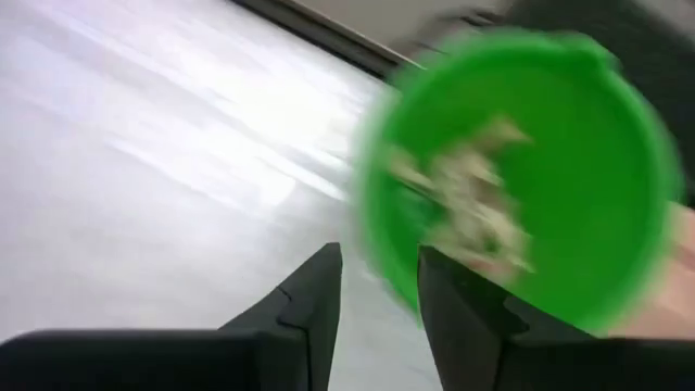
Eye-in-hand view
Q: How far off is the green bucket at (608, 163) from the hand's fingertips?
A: About 18.3 cm from the green bucket at (608, 163).
